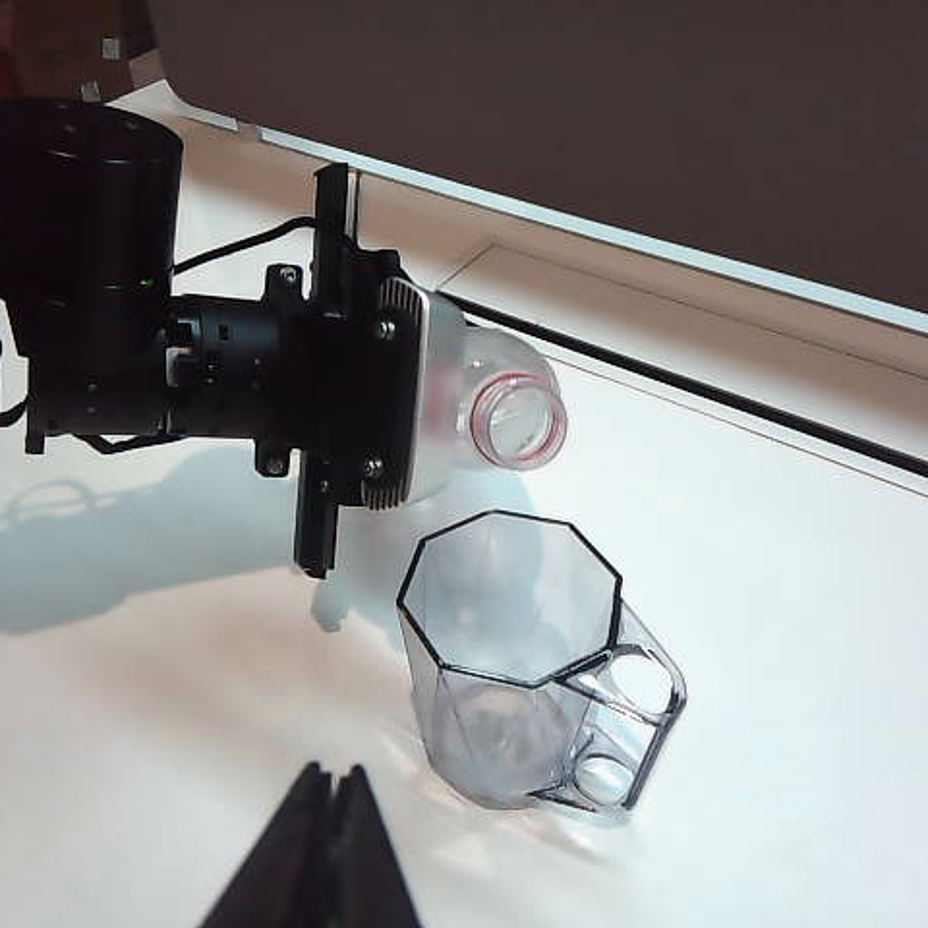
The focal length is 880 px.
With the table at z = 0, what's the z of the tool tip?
~0.263 m
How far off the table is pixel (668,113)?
~0.115 m
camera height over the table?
~0.355 m
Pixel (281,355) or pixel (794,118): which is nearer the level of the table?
pixel (794,118)
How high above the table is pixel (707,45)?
~0.163 m
